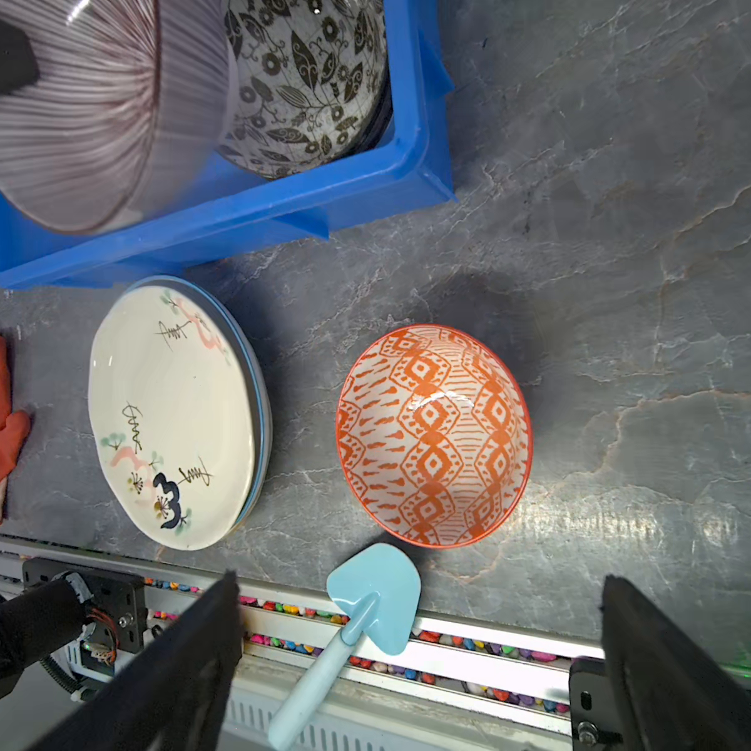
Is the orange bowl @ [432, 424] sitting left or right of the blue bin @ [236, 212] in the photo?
Right
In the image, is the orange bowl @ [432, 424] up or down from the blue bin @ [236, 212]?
Down
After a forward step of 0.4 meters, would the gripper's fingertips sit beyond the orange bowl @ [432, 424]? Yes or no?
Yes
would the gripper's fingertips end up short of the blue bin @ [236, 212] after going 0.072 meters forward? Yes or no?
Yes
